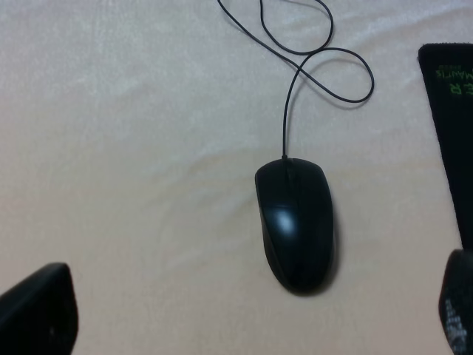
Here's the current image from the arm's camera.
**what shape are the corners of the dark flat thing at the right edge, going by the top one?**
The visible top corner is rounded.

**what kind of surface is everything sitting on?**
a plain, pale surface

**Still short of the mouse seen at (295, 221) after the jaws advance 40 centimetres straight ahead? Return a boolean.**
False

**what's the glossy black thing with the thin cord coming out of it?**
It's a wired computer mouse.

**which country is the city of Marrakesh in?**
Morocco

